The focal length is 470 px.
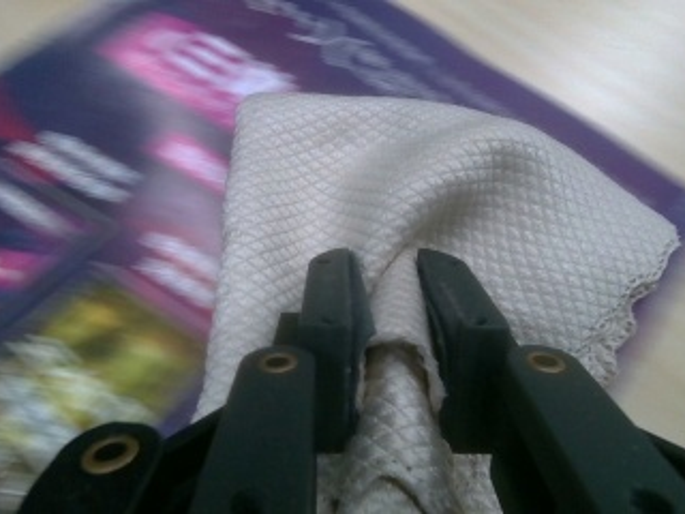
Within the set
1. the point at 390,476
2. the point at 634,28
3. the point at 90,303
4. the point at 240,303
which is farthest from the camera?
the point at 634,28

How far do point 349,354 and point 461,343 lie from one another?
1.7 cm

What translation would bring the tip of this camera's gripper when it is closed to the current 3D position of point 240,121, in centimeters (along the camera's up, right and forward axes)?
(4.0, -3.4, 0.4)

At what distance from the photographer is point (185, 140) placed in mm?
134

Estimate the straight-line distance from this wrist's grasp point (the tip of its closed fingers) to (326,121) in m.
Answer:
0.041

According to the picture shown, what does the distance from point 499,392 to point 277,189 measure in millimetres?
63

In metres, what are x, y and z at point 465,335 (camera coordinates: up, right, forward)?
(-0.012, 0.018, 0.070)

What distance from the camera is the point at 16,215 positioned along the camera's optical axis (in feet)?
0.396

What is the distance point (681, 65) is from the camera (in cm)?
17.0

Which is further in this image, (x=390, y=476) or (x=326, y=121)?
(x=326, y=121)

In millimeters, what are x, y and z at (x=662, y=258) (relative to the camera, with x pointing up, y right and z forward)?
(0, 69, 101)

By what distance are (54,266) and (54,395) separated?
32 millimetres

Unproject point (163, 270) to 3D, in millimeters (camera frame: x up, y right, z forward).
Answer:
(-3, -45, 117)

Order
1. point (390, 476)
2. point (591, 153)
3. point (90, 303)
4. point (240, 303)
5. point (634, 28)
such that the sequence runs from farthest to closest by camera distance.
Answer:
1. point (634, 28)
2. point (591, 153)
3. point (90, 303)
4. point (240, 303)
5. point (390, 476)

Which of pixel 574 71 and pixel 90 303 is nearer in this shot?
pixel 90 303

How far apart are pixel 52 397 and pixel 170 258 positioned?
40 mm

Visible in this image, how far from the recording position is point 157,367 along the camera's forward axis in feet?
0.350

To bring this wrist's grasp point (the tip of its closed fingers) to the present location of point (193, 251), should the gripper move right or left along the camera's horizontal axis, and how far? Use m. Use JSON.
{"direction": "left", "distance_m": 0.046}

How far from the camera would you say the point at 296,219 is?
0.102 m

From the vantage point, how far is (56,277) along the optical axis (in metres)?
0.114

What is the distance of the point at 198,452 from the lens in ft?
0.208

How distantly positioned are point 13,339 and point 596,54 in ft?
0.669

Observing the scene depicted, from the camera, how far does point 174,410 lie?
102 millimetres

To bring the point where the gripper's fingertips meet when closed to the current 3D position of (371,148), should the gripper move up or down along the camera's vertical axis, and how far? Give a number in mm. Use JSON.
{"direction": "up", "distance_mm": 32}

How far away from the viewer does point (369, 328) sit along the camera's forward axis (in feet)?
0.267

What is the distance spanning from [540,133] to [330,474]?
0.270 ft

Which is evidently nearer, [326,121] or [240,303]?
[240,303]
